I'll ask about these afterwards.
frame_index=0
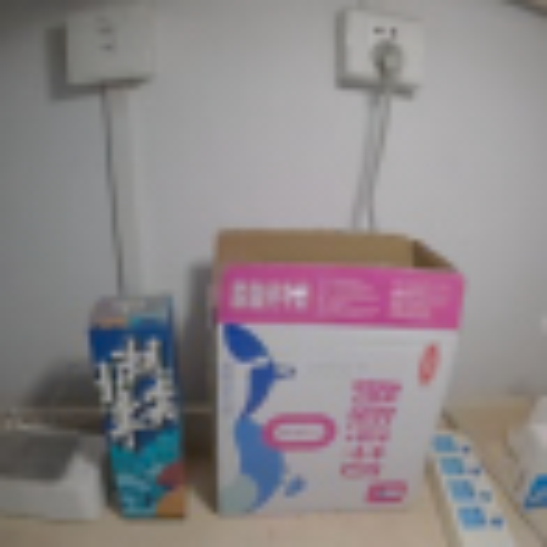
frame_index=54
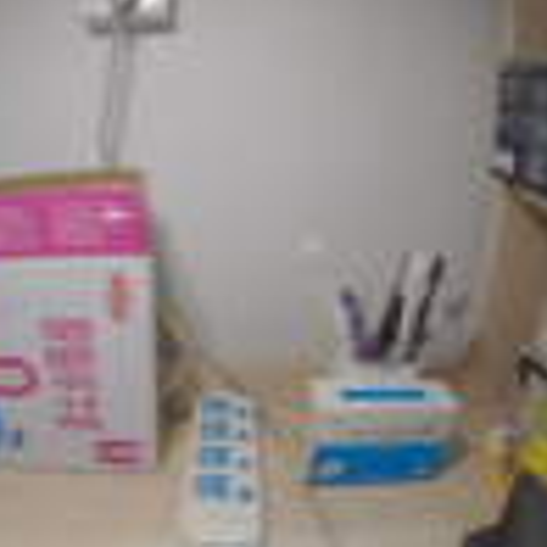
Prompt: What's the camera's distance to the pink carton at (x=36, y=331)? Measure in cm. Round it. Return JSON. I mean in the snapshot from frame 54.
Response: {"value_cm": 37}

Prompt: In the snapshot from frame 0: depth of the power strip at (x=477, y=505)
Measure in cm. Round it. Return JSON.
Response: {"value_cm": 46}

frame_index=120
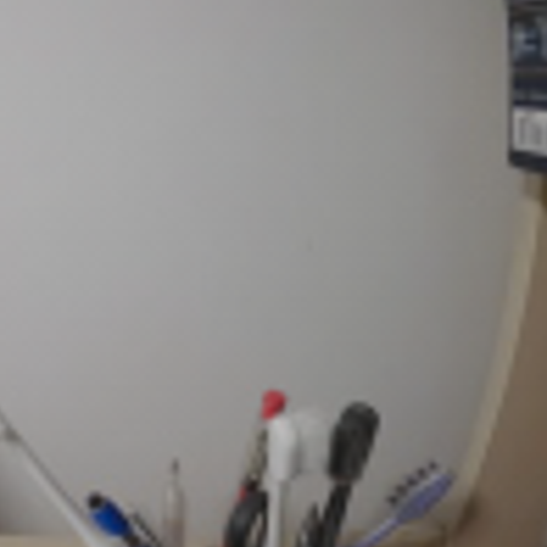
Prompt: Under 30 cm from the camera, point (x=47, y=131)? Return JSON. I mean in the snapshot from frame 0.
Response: {"value": false}

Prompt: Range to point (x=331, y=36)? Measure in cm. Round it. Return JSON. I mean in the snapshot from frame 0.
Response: {"value_cm": 51}

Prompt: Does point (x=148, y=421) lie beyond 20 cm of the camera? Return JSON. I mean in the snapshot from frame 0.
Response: {"value": true}

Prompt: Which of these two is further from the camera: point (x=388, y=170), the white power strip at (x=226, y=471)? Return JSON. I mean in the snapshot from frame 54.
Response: {"value": "point (x=388, y=170)"}

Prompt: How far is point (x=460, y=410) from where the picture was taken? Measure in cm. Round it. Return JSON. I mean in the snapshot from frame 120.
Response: {"value_cm": 36}

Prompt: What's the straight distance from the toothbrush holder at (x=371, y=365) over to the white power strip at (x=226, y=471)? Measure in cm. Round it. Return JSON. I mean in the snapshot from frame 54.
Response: {"value_cm": 18}

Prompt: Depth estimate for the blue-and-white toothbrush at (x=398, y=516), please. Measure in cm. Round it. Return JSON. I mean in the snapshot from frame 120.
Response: {"value_cm": 18}

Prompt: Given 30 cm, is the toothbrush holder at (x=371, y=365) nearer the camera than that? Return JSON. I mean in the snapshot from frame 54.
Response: {"value": false}

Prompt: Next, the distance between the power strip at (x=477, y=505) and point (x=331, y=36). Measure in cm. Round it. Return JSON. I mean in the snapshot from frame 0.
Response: {"value_cm": 54}

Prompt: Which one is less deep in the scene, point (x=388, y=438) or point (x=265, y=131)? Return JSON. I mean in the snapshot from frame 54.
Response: {"value": "point (x=388, y=438)"}

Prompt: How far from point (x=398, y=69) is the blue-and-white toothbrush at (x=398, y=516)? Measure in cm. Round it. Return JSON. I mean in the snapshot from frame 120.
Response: {"value_cm": 26}

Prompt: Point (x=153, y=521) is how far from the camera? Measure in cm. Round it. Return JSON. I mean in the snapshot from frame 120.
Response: {"value_cm": 34}

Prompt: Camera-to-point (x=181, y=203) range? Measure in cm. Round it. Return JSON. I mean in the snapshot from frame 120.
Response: {"value_cm": 29}

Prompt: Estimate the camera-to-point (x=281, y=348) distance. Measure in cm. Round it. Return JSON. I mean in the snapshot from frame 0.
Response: {"value_cm": 41}

